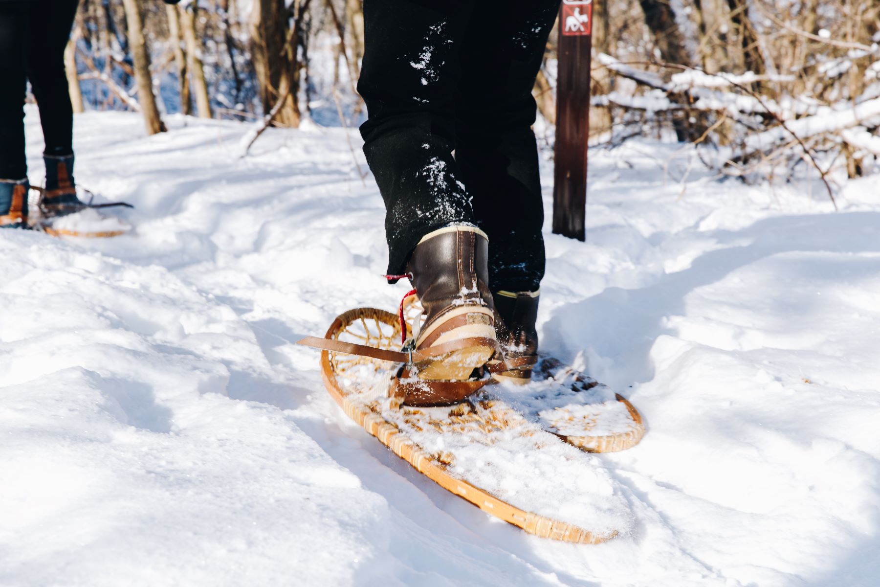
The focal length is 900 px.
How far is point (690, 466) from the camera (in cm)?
139.6
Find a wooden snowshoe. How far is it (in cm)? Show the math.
Position in the image: (469, 440)
Opposite edges: (305, 340), (617, 532)
Apparent size = √((617 − 305)² + (532 − 340)²) = 366 px
True size ≈ 55.8 cm
Distance = focal length × true size / apparent size = 900 × 55.8 / 366 = 137.2 cm
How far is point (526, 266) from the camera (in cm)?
162.2
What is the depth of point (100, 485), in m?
1.046
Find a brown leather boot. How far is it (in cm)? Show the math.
Position in the image: (454, 302)
Opposite edges: (451, 226), (457, 379)
Apparent size = √((457 − 451)² + (379 − 226)²) = 153 px
True size ≈ 21.7 cm
Distance = focal length × true size / apparent size = 900 × 21.7 / 153 = 127.6 cm
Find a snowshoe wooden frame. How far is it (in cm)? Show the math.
Position in the image: (427, 459)
Opposite edges: (326, 337), (598, 543)
Apparent size = √((598 − 326)² + (543 − 337)²) = 341 px
True size ≈ 50.2 cm
Distance = focal length × true size / apparent size = 900 × 50.2 / 341 = 132.5 cm
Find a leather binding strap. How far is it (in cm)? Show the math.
Position in the image: (395, 354)
Opposite edges: (297, 343), (494, 345)
Apparent size = √((494 − 297)² + (345 − 343)²) = 197 px
True size ≈ 30.2 cm
Distance = focal length × true size / apparent size = 900 × 30.2 / 197 = 138.0 cm
